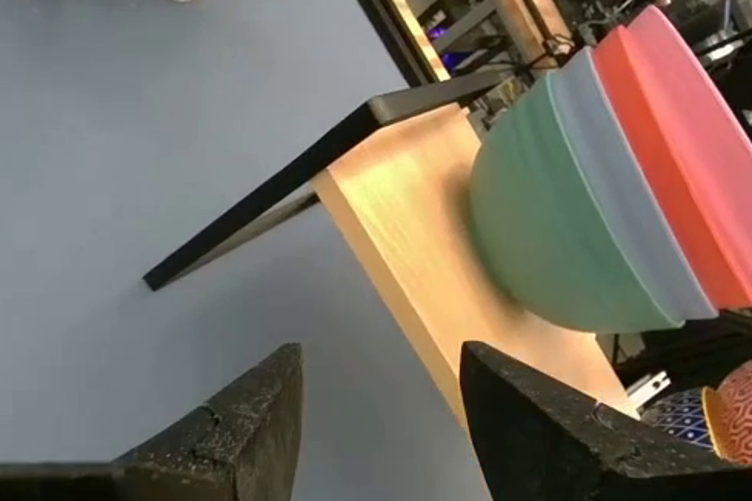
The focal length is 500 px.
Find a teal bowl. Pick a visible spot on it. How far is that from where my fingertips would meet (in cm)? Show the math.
Where the fingertips would meet: at (383, 364), depth: about 11.0 cm
Teal bowl: at (555, 263), depth: about 23.7 cm
Forward = object depth - fingertip depth = 23.7 - 11.0 = 12.7 cm
Right of the fingertips: about 9.5 cm
Down from the fingertips: about -2.6 cm
Total distance = sqrt(forward^2 + right^2 + down^2) = sqrt(12.7^2 + 9.5^2 + (-2.6)^2) = 16.1 cm
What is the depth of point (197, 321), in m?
0.326
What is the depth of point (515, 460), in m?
0.081
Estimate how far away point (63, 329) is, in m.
0.262
